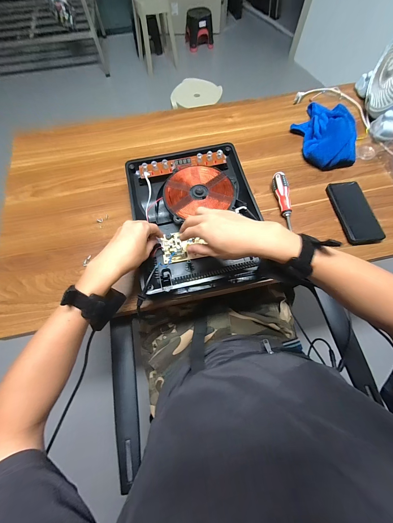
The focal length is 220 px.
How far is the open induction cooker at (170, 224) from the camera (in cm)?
50.0
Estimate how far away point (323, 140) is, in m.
0.569
